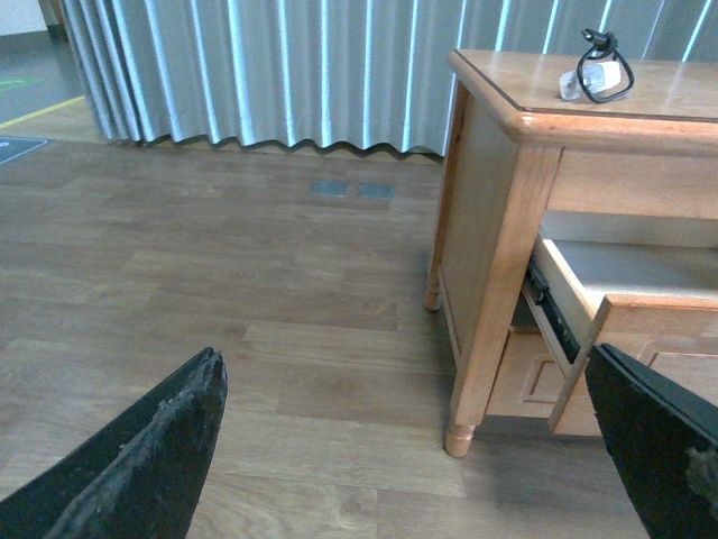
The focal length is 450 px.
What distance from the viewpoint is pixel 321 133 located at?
1.851 metres

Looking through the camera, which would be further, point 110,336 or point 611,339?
point 110,336

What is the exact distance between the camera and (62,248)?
1.164 metres

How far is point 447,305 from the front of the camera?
2.617 feet

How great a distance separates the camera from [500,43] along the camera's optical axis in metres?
1.656

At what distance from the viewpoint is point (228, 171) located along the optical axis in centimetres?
168.0

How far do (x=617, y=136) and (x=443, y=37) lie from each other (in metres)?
1.490

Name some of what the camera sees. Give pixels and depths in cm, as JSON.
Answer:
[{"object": "charger", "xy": [597, 75], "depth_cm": 38.7}]

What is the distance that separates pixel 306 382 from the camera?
80.2 centimetres

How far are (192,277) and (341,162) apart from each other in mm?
923

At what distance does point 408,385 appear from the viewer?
0.804 meters

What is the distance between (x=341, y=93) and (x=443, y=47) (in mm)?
422

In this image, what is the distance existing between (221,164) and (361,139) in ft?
1.893

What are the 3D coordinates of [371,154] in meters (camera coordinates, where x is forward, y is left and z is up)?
(1.912, -0.056, 0.520)

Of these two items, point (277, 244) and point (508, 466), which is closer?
point (508, 466)

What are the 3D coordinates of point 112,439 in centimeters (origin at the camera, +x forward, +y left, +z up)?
(6.8, 3.8, -2.5)

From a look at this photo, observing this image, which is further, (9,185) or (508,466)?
(9,185)

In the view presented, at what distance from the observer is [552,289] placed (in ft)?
1.398
